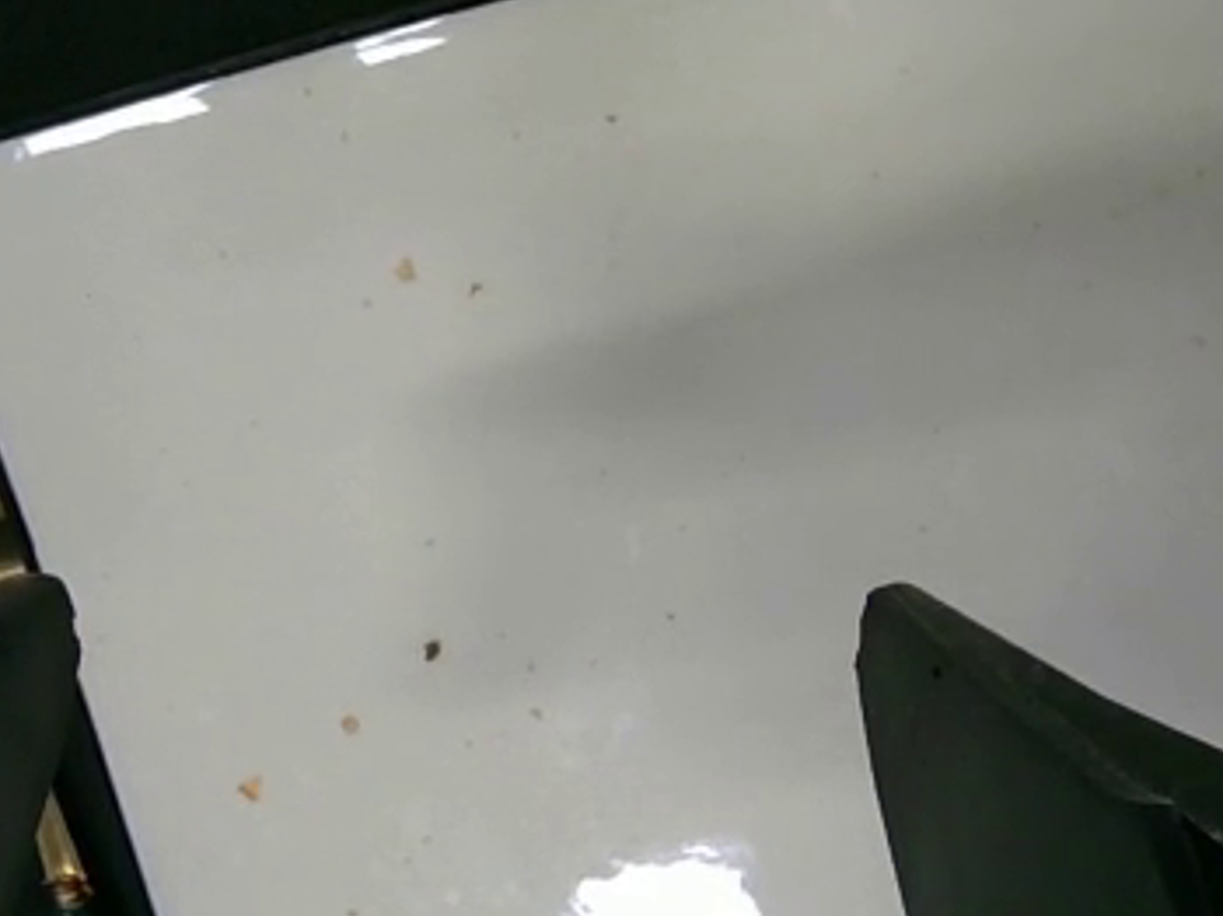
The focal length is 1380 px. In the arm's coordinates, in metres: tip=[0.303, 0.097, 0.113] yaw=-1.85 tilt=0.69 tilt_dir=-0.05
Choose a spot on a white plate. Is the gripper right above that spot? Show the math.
White plate: at (693, 414)
Spot straight below the gripper: (570, 454)
Error right in the picture ≈ 0.020 m
Error up in the picture ≈ 0.007 m
Picture right, in the arm's axes = (cos(yaw), sin(yaw)) = (cos(-1.85), sin(-1.85)) = (-0.276, -0.961)
Picture up, in the arm's axes = (-sin(yaw), cos(yaw)) = (0.961, -0.276)
Move = error right × picture right + error up × picture up = 0.020 × (-0.276, -0.961) + 0.007 × (0.961, -0.276) = (0.001, -0.021) m
Target = tip + move = (0.303, 0.097) + (0.001, -0.021) = (0.304, 0.076) m
Distance to move = √(0.001² + (-0.021)²) = 0.021 m
Lined up (within 0.02 m)? 0.021 ≥ 0.02, so no
